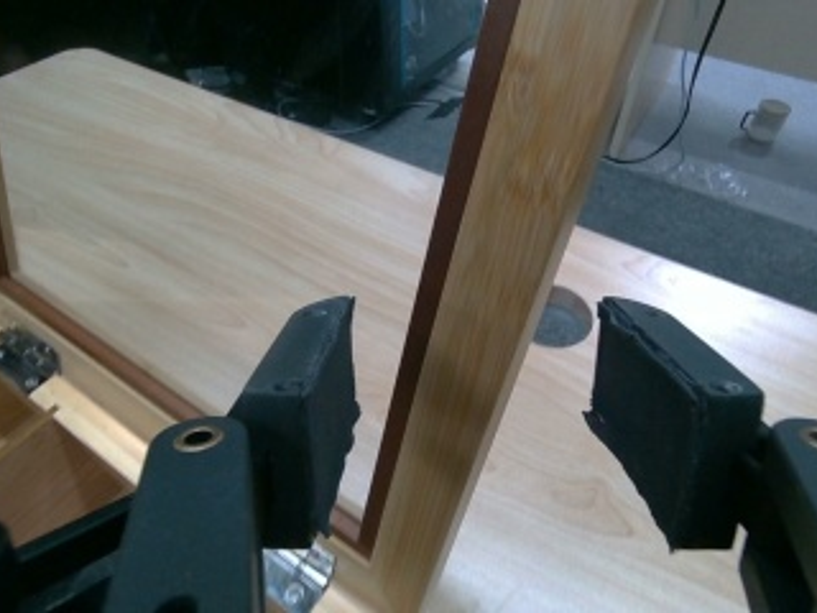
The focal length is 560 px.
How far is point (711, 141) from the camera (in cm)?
165.8
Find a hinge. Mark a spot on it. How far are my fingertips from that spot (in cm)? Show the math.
Where the fingertips would meet: at (474, 338), depth ≈ 11.2 cm
Hinge: at (19, 356), depth ≈ 21.8 cm
Ahead = object depth - fingertip depth = 21.8 - 11.2 = 10.6 cm
Right of the fingertips ≈ -17.2 cm
Down from the fingertips ≈ 1.3 cm
Distance = √(ahead² + right² + down²) = √(10.6² + (-17.2)² + 1.3²) = 20.2 cm
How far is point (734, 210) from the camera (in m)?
1.45
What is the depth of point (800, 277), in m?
1.29
